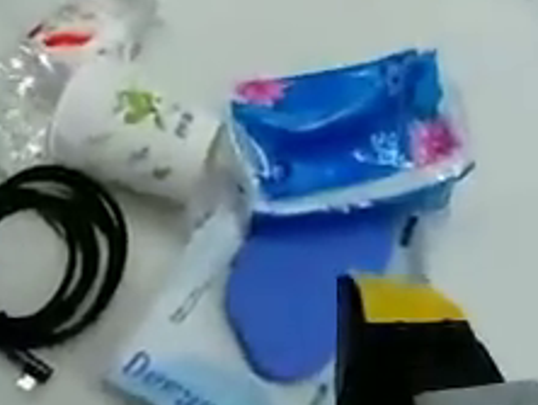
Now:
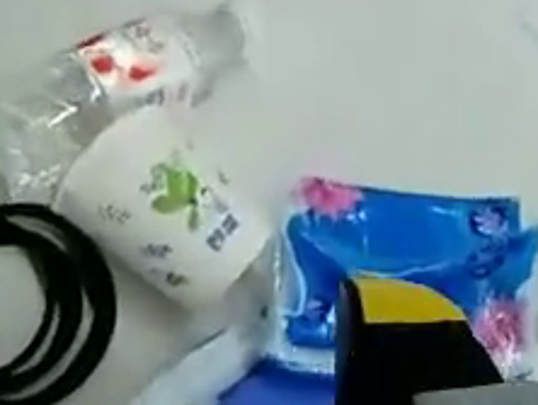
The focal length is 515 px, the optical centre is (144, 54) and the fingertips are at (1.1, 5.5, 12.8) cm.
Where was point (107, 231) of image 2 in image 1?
[96, 157]
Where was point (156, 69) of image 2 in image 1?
[93, 33]
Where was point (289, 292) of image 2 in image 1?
[251, 158]
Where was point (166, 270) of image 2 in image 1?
[151, 168]
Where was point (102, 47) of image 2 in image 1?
[44, 32]
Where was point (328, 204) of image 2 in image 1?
[263, 95]
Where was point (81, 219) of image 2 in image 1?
[73, 157]
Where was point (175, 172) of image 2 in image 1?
[133, 93]
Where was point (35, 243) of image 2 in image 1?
[44, 202]
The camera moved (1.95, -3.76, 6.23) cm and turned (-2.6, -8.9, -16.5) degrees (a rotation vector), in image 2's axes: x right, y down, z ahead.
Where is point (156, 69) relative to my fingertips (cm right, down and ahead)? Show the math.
In image 1: (93, 33)
Lens distortion: small
Corrected for the turn = (93, 33) rotated by (2.6, 8.9, 16.5) degrees = (184, 8)
Parallax in y = 8 - 69 = -61 px
Pixels from centre = 8 - 54 = -46 px
Depth = (focal length × move down - pixels from centre × move ahead) / parallax = (515 × (-3.76) - (-46) × 6.23) / (-61) = (-1936.4 - (-286.58)) / (-61) = -1649.82 / (-61) = 27.0 cm
Right of the camera = (x - centre x) × depth / focal length = (156 - 144) × 27.0 / 515 = 0.6 cm
Down from the camera = (y - centre y) × depth / focal length = (69 - 54) × 27.0 / 515 = 0.8 cm
From the fingertips = (right, down, depth) - fingertips = (0.6, 0.8, 27.0) - (1.1, 5.5, 12.8) = (-0.5, -4.7, 14.2) cm
Would the fingertips close on that exact spot? no
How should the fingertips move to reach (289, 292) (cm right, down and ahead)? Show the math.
In image 1: (251, 158)
Lens distortion: too large to triangulate
Depth ≈ 19.4 cm
Right of the camera ≈ 6.1 cm
Down from the camera ≈ 10.0 cm
From the fingertips = (right, down, depth) - fingertips = (6.1, 10.0, 19.4) - (1.1, 5.5, 12.8) = (5.0, 4.5, 6.6) cm
Would the fingertips close on that exact spot? no
